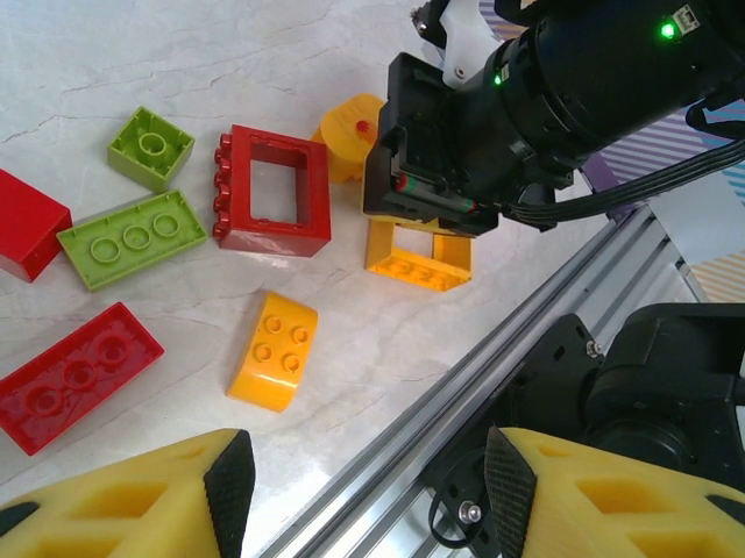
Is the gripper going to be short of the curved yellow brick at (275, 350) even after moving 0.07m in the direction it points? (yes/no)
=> Yes.
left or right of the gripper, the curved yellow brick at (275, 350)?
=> Left, judging by the image.
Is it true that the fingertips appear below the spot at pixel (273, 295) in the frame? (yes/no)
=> Yes.
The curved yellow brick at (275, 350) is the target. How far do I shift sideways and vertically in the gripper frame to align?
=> Go 0.048m to the left and 0.067m down.
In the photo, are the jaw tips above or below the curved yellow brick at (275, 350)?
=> In the photo, the jaw tips are below the curved yellow brick at (275, 350).
